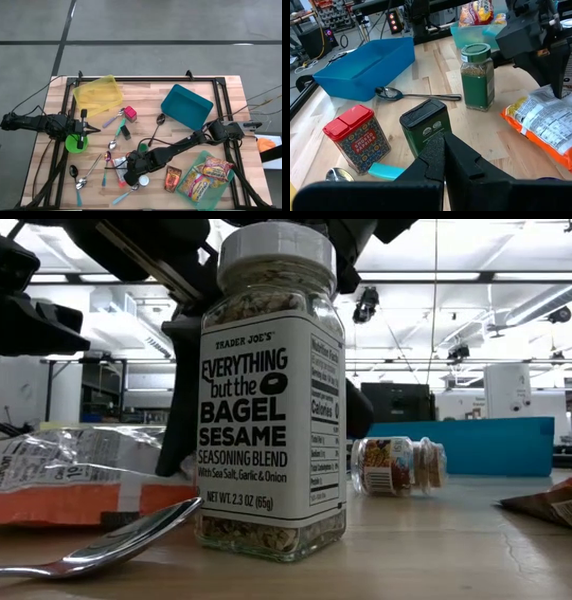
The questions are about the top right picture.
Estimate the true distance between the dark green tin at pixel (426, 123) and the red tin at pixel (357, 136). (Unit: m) About 0.099 m apart.
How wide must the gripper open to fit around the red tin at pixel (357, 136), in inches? My estimate is 2.4 in.
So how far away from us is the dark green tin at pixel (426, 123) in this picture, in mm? 229 mm or so.
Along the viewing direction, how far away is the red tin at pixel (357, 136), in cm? It's roughly 25.8 cm from the lens.
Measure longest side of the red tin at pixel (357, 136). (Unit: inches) Estimated 3.5 in.
